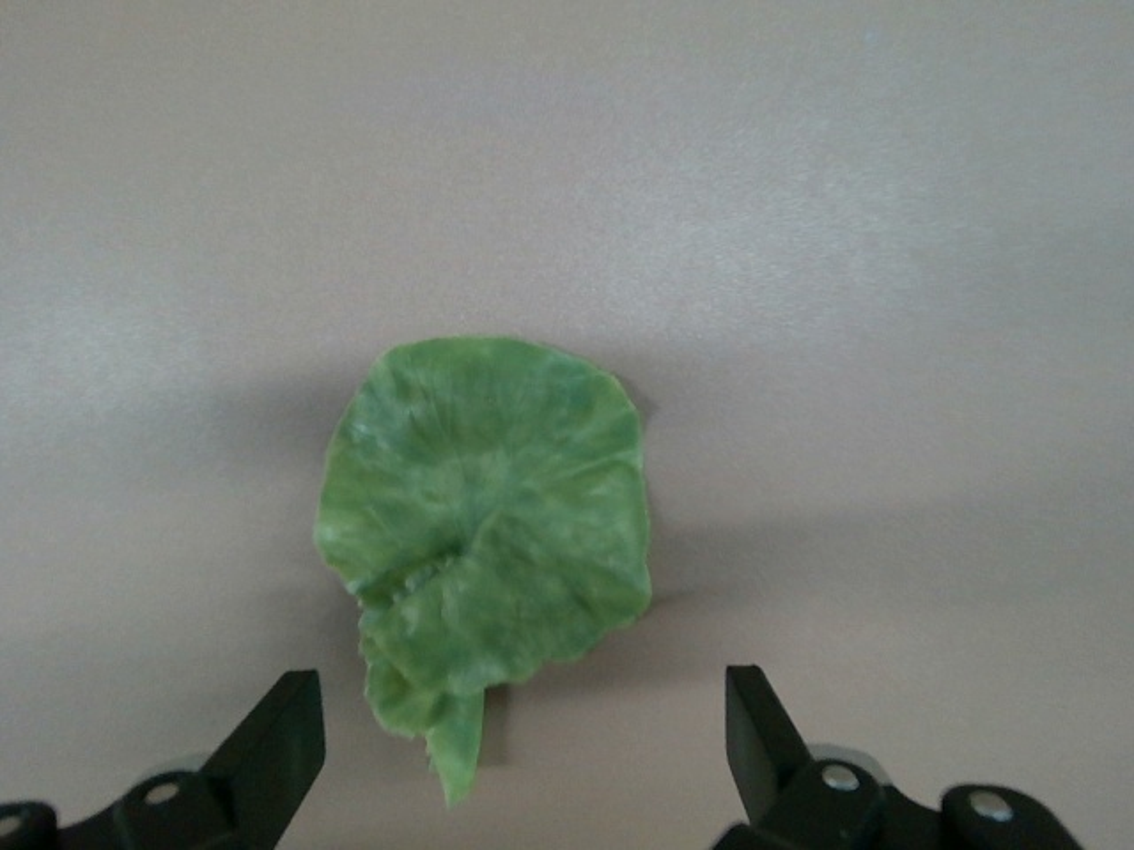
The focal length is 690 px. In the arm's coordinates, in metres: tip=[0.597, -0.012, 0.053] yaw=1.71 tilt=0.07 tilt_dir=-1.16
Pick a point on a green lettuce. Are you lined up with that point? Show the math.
Green lettuce: pixel (482, 523)
Spot straight below the gripper: (547, 590)
Gap right in the image ≈ -0.020 m
Gap up in the image ≈ 0.021 m
Image right, in the arm's axes = (cos(yaw), sin(yaw)) = (cos(1.71), sin(1.71)) = (-0.139, 0.990)
Image up, in the arm's axes = (-sin(yaw), cos(yaw)) = (-0.990, -0.139)
Move = gap right × image right + gap up × image up = -0.020 × (-0.139, 0.990) + 0.021 × (-0.990, -0.139) = (-0.018, -0.023) m
New position = tip + move = (0.597, -0.012) + (-0.018, -0.023) = (0.579, -0.035) m
Length of the move = √((-0.018)² + (-0.023)²) = 0.029 m
Lined up (within 0.02 m)? 0.029 ≥ 0.02, so no
